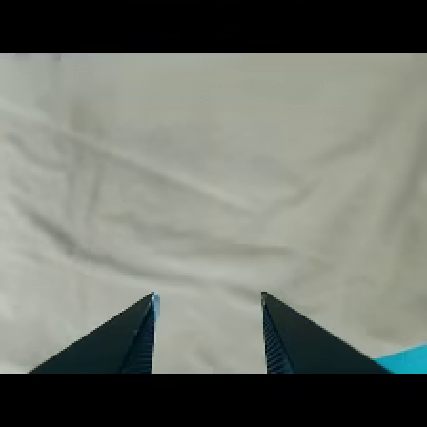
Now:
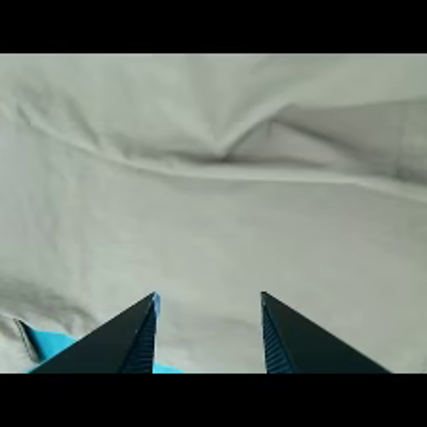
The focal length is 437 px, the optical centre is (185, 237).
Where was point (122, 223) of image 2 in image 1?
[166, 285]
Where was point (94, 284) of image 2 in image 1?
hidden
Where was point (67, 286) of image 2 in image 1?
hidden
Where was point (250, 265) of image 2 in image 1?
hidden
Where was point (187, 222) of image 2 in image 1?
[229, 290]
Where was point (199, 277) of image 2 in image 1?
[235, 343]
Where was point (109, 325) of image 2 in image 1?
on the gripper
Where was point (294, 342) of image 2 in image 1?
on the gripper
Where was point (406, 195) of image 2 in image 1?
out of view
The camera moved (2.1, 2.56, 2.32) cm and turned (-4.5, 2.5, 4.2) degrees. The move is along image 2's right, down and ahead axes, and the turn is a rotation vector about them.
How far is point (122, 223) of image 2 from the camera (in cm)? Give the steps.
Same point in image 1: (166, 285)
Lens distortion: small
Corrected for the turn = (166, 285) rotated by (4.5, -2.5, -4.2) degrees = (149, 253)
Parallax in y = 253 - 223 = 30 px
Pixels from centre = 253 - 237 = 16 px
Depth = (focal length * move down - pixels from centre * move ahead) / parallax = (437 * 2.56 - 16 * 2.32) / 30 = (1118.72 - 37.12) / 30 = 1081.6 / 30 = 36.1 cm
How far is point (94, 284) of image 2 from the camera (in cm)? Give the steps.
Same point in image 1: hidden, so can't triangulate
Depth by eye ~ 40.2 cm
